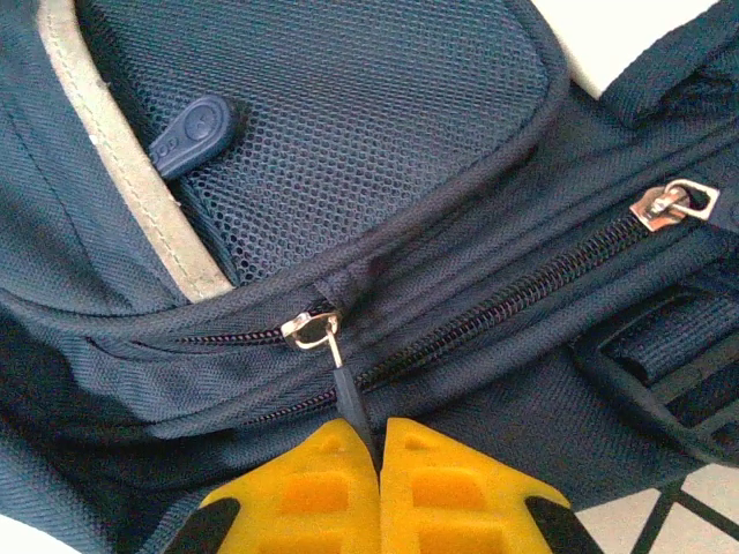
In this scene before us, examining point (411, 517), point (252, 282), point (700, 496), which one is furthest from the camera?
point (700, 496)

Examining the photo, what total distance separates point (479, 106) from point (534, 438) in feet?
0.260

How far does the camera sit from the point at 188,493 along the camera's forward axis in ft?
0.368

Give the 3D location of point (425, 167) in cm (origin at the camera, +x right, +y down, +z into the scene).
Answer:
(1.2, -2.4, 9.4)

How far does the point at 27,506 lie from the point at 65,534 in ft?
0.035

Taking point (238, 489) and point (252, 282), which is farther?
point (252, 282)

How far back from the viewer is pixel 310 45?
4.18 inches

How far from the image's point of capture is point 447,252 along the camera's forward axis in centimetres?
10.2

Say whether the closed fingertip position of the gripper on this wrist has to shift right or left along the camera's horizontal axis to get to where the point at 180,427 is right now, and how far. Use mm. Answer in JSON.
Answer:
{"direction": "left", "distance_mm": 45}

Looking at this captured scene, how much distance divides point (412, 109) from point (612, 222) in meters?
0.054

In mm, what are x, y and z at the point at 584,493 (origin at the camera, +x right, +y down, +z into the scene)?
(52, 51, 108)

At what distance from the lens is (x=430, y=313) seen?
10.5 centimetres

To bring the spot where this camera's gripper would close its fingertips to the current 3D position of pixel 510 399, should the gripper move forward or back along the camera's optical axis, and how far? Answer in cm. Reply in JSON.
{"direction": "forward", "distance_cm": 2.2}

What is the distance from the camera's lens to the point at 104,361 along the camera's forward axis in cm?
10.7

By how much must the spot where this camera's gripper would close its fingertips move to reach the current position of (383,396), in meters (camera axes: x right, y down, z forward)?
(0.001, -0.008, 0.014)

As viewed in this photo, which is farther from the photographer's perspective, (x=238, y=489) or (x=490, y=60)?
(x=490, y=60)

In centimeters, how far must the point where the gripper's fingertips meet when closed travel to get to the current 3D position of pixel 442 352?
2.6

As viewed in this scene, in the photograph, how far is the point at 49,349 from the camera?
4.38 inches

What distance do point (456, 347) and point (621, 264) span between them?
4.3cm

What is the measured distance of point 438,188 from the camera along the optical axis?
9.3cm

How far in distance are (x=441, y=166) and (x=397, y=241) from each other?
0.018 m

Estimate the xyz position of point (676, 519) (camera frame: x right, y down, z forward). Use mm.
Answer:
(88, 69, 130)

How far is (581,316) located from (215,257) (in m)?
0.083

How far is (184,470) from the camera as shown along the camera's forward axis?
11.1 cm

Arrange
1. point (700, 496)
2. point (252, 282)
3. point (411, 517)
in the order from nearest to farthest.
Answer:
point (411, 517) → point (252, 282) → point (700, 496)

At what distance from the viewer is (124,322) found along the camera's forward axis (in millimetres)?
92
